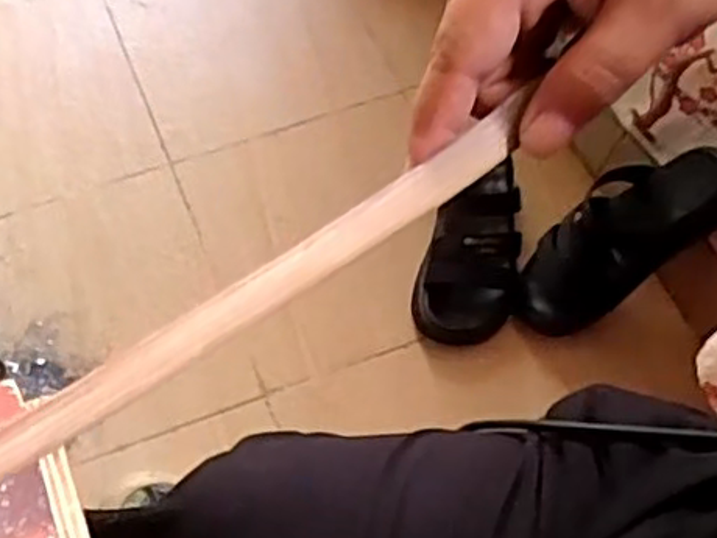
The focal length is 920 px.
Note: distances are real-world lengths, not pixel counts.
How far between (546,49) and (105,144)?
2.831 feet

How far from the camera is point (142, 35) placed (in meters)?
1.191

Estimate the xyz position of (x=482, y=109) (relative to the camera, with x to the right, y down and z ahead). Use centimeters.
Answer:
(3.8, -5.1, 29.9)

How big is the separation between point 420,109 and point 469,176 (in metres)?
0.025

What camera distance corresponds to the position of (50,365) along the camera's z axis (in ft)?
3.197

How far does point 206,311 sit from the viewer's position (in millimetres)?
259

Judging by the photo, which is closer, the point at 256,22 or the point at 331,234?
the point at 331,234

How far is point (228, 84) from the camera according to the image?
1.171m

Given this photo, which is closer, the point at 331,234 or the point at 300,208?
the point at 331,234

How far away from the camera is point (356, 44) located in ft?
4.091

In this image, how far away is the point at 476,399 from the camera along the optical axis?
3.474ft

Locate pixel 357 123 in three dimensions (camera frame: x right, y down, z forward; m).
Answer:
(-0.005, -0.185, 1.181)

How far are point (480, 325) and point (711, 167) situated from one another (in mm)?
274

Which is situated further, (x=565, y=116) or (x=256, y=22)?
(x=256, y=22)

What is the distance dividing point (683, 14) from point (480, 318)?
0.765 m

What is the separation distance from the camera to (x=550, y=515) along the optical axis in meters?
0.430

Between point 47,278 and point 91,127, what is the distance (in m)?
0.206

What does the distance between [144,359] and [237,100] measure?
3.102ft

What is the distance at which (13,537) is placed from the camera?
0.999ft

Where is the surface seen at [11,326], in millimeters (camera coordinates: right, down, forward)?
(-389, 65, 991)

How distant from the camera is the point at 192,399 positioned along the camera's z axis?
0.975m
